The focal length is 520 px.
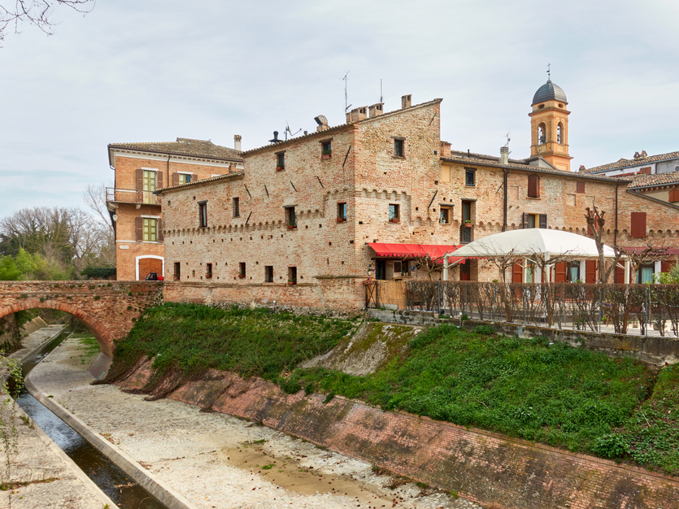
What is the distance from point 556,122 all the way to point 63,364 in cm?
4345

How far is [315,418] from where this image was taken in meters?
17.7

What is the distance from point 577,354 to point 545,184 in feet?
52.6

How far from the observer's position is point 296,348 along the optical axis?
21690 mm

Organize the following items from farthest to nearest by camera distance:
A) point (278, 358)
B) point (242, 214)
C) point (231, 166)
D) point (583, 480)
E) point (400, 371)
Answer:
point (231, 166) → point (242, 214) → point (278, 358) → point (400, 371) → point (583, 480)

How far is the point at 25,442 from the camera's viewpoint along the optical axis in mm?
17861

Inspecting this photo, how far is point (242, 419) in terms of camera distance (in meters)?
20.2

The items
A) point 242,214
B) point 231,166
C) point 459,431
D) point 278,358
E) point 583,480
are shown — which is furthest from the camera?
point 231,166

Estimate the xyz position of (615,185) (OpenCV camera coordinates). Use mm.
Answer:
(15759, -3931, 29500)

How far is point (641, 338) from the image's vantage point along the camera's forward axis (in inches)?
511

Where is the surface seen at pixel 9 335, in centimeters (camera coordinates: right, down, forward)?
(-2451, 601, 3974)

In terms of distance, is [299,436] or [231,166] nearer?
[299,436]

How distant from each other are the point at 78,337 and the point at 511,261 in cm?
3880

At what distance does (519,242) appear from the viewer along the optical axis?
19212mm

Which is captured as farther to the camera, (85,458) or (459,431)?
(85,458)

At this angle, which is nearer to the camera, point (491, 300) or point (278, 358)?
point (491, 300)

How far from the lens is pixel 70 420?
70.8ft

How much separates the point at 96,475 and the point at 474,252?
14952 millimetres

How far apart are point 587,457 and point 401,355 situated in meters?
7.87

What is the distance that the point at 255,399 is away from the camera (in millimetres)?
20532

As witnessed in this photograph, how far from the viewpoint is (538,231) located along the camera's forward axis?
19.2m

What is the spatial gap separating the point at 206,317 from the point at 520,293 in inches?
728

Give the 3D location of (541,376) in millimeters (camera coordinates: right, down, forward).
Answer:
(5417, 3284, 13919)
